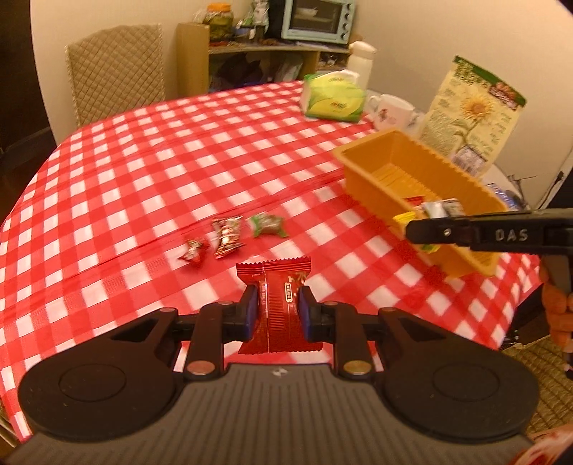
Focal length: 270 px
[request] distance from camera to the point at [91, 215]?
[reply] 312mm
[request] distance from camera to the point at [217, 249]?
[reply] 298mm
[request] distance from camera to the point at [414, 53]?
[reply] 994mm
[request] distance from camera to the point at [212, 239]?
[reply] 311mm
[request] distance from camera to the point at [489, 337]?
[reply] 249mm
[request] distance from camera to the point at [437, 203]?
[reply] 379mm
